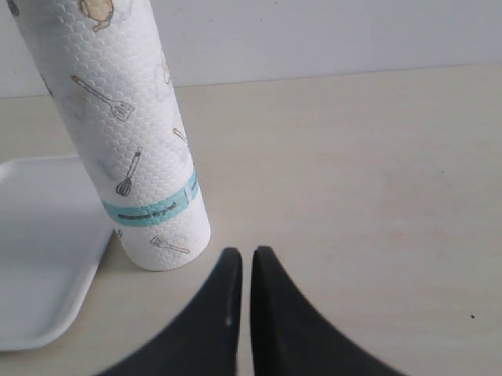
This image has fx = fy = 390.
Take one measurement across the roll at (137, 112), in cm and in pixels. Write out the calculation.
Physical span ≈ 7.8 cm
Opposite edges: (73, 143), (174, 95)
Span in pixels = √((174 − 73)² + (143 − 95)²) = 112 px
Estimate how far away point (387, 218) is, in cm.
37.0
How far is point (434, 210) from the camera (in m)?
0.373
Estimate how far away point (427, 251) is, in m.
0.334
